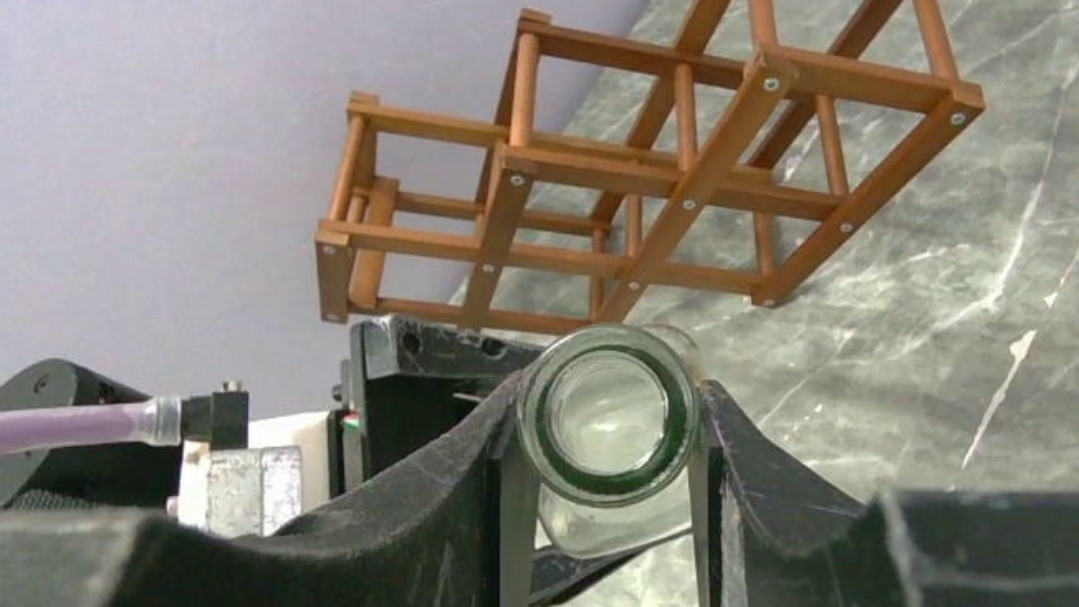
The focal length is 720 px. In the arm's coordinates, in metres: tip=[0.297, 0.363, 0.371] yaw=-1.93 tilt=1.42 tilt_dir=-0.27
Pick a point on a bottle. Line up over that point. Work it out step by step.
Bottle: pixel (608, 392)
Going straight down, the gripper lands at: (620, 397)
Error right in the picture ≈ 0.009 m
Error up in the picture ≈ -0.008 m
Picture right, in the arm's axes = (cos(yaw), sin(yaw)) = (cos(-1.93), sin(-1.93)) = (-0.352, -0.936)
Picture up, in the arm's axes = (-sin(yaw), cos(yaw)) = (0.936, -0.352)
Move = error right × picture right + error up × picture up = 0.009 × (-0.352, -0.936) + (-0.008) × (0.936, -0.352) = (-0.011, -0.006) m
Target = tip + move = (0.297, 0.363) + (-0.011, -0.006) = (0.286, 0.357) m
Length of the move = √((-0.011)² + (-0.006)²) = 0.013 m
Lined up before moving (within 0.02 m)? 0.013 < 0.02, so yes
